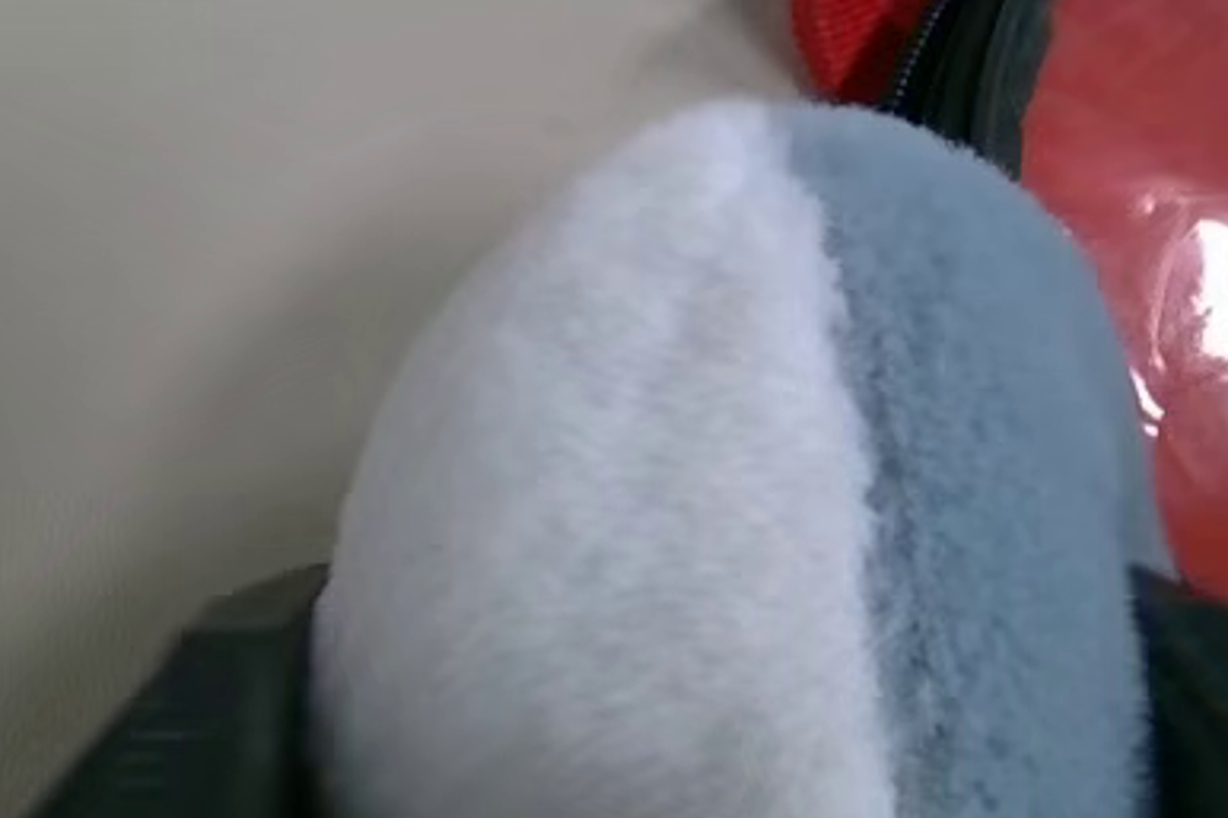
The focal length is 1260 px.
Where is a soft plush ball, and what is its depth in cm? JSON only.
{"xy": [733, 682], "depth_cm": 6.3}
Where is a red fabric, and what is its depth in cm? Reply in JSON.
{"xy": [860, 4], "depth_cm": 15.2}
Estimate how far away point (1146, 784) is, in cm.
6.9
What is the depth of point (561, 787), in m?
0.06
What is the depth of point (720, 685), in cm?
6.3
